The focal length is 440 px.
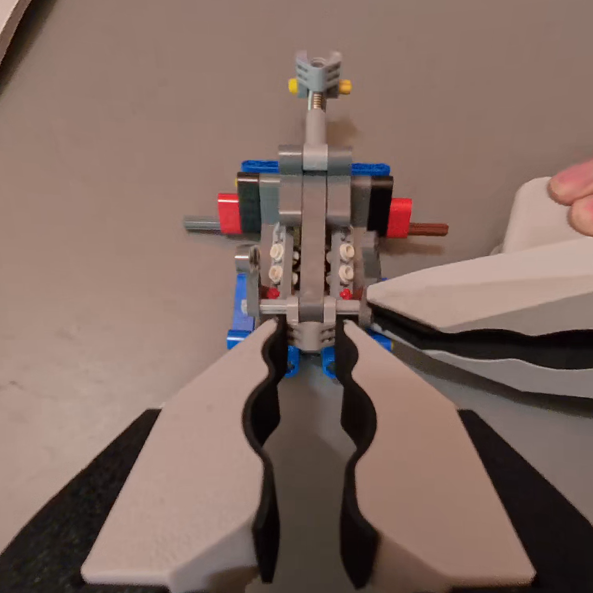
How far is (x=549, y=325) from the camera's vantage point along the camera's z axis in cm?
12.1

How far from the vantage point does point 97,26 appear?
0.208 m

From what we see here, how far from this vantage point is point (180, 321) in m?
0.172

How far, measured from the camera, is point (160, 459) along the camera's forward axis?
80 mm

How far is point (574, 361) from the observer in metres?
0.137

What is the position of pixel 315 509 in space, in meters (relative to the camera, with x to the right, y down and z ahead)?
(0.007, 0.084, 0.155)

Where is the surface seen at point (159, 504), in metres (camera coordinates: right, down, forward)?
(-0.023, 0.036, 0.070)

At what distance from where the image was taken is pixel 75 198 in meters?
0.183

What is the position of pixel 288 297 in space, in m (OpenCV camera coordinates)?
(-0.002, 0.003, 0.146)

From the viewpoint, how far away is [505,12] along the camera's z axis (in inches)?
9.48

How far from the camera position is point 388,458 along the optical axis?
79 millimetres

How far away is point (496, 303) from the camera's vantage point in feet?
0.397
